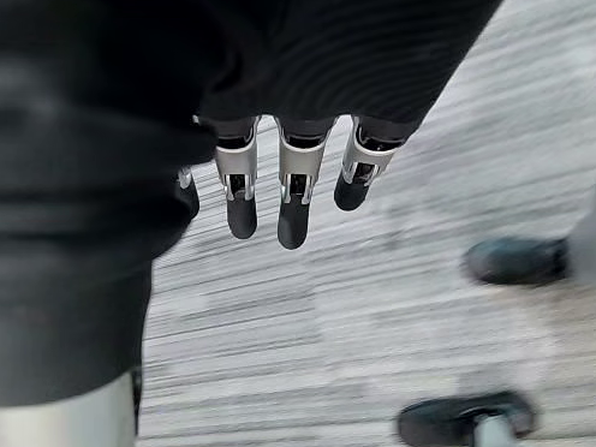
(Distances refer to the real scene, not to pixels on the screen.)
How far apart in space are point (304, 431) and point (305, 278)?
257 mm

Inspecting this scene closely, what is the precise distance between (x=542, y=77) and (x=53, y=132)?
2.111ft

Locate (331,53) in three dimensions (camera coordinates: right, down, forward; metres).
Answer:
(0.005, -0.028, 0.064)

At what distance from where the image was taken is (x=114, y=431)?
6.0cm

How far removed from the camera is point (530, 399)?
0.497 meters

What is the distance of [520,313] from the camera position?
51.3cm

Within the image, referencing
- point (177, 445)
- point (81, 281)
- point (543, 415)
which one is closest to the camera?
point (81, 281)

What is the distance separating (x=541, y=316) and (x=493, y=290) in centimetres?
6.5

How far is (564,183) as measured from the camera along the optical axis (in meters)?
0.519

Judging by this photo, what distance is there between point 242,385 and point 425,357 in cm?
31.3

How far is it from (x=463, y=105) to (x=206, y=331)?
0.558m

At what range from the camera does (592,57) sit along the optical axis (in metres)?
0.529

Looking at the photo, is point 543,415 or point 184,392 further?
point 184,392

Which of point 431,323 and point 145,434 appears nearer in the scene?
point 431,323

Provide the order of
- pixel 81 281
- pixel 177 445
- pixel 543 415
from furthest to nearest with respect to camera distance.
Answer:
pixel 177 445 > pixel 543 415 > pixel 81 281

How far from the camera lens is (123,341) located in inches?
2.31

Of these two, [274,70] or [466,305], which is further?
[466,305]

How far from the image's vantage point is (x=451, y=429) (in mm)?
503

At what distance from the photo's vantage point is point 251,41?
56mm

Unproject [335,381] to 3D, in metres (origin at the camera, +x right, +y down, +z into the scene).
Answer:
(0.061, 0.255, 0.575)

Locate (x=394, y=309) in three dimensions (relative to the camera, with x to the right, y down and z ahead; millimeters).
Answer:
(147, 132, 559)

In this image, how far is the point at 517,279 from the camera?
0.496 metres

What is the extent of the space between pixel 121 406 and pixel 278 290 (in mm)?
563
